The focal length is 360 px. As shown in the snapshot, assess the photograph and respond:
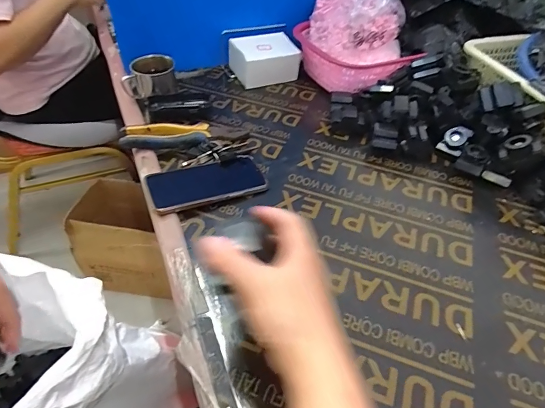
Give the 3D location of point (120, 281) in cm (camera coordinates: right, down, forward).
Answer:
(-47.4, 24.1, 113.4)

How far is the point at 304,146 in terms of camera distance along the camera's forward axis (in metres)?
0.61

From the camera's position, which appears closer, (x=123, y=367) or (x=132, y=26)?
(x=123, y=367)

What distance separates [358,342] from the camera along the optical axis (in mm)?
377

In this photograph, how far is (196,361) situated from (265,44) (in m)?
0.61

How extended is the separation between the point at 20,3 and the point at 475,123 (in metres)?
0.97

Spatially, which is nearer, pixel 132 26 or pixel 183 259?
pixel 183 259

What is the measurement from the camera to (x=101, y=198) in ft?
3.86

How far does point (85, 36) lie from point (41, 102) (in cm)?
23.4

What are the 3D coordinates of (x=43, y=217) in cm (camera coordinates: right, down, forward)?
(-91.6, 5.6, 145.2)

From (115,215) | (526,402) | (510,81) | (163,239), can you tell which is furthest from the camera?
(115,215)

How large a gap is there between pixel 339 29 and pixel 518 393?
24.98 inches

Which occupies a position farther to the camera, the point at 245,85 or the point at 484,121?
the point at 245,85

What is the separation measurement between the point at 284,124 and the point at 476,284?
1.300 ft

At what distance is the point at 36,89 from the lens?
0.92 meters

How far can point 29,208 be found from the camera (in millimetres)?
1424

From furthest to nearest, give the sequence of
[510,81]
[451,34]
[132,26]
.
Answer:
1. [132,26]
2. [451,34]
3. [510,81]

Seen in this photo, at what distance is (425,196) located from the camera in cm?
53.9

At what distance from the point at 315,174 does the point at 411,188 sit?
147 mm

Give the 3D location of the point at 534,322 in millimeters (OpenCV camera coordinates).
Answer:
(291, 132, 404)

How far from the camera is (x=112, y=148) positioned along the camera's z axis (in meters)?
1.09

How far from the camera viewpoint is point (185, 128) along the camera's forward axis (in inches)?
23.08

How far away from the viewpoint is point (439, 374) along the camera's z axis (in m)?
0.36
